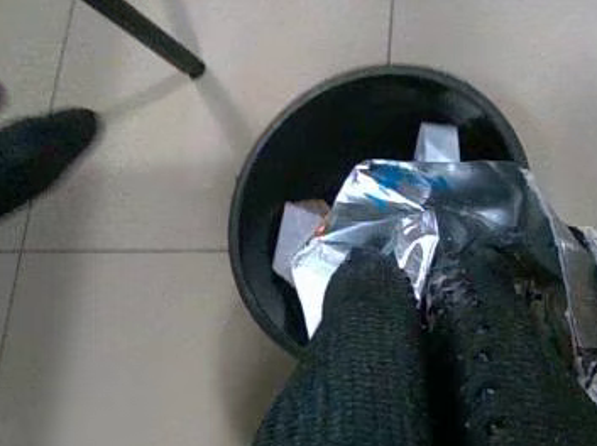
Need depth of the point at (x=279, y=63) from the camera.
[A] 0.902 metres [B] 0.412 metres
[A]
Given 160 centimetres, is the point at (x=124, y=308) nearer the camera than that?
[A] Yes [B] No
[A]
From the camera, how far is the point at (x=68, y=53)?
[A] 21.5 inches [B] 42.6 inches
[B]
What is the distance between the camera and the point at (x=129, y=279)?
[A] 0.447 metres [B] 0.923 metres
[B]
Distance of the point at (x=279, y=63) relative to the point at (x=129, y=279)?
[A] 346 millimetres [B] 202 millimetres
[A]
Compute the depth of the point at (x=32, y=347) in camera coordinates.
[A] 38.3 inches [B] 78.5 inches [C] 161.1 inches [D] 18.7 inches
[A]
